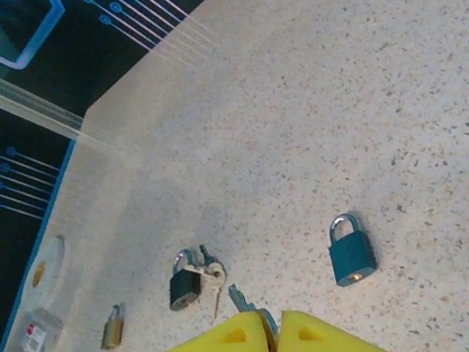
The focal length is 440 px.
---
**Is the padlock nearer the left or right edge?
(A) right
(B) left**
A

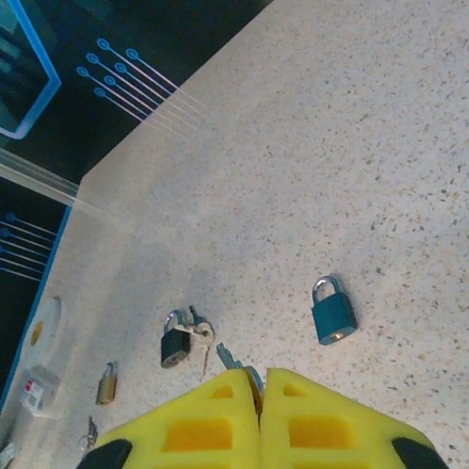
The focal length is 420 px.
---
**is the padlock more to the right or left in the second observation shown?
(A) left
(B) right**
B

